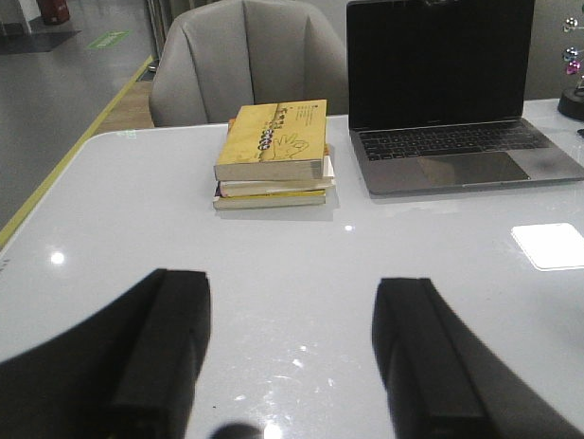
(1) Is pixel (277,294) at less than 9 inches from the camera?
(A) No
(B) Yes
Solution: (A) No
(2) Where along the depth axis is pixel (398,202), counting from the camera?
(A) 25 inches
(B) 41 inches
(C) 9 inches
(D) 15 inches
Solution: (A) 25 inches
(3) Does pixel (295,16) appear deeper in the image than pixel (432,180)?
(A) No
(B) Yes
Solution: (B) Yes
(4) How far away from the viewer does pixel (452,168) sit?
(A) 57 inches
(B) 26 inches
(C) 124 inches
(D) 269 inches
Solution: (B) 26 inches
